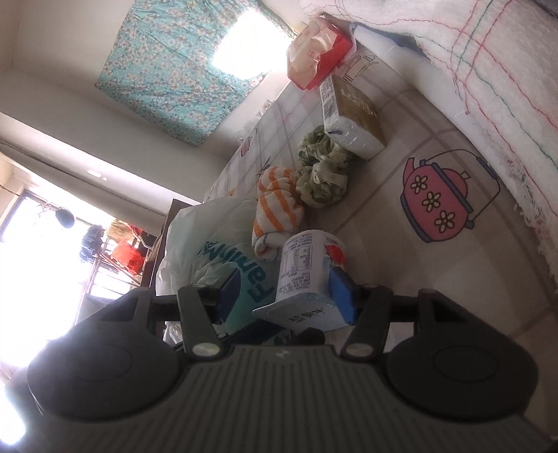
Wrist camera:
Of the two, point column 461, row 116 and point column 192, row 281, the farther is point column 192, row 281.
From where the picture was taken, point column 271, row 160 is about 43.5 centimeters away.
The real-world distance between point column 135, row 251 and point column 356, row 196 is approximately 237.7 centimeters.
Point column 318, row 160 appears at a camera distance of 24.3 centimeters.
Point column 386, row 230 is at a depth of 17.9 centimeters.
